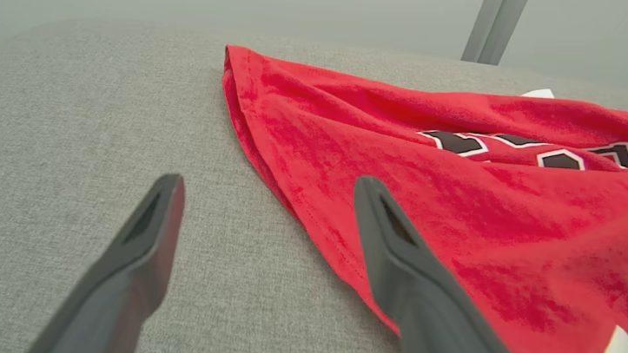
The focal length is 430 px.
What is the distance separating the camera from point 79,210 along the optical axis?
0.721 feet

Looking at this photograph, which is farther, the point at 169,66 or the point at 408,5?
the point at 408,5

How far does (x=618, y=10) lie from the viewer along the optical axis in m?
0.763

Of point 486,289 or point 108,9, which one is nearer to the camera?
point 486,289

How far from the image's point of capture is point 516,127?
1.004ft

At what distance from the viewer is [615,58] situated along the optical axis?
0.814 metres

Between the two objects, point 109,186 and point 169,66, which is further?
point 169,66

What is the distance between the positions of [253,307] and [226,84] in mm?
177

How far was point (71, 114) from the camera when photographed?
286mm

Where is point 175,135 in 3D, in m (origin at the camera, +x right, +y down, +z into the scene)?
(-0.095, -0.028, 0.281)

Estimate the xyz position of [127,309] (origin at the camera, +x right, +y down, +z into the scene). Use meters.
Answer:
(-0.033, 0.024, 0.071)

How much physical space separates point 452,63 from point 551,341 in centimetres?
34.3

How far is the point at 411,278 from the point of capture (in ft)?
0.264

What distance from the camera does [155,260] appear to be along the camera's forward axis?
0.081 metres

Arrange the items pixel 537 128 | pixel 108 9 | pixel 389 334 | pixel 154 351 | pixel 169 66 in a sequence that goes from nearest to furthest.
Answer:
pixel 154 351 → pixel 389 334 → pixel 537 128 → pixel 169 66 → pixel 108 9

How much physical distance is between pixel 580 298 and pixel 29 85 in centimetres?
38.9

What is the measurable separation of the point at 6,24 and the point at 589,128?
95.5cm

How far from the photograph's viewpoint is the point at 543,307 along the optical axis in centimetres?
20.7

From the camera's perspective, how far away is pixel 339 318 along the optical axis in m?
0.204

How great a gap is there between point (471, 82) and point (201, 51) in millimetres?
263

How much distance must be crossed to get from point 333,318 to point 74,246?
135 millimetres

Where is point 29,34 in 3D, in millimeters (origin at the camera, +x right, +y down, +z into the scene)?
(-308, -156, 413)

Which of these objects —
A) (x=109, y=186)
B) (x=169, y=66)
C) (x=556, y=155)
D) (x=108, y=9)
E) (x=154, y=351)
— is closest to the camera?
(x=154, y=351)
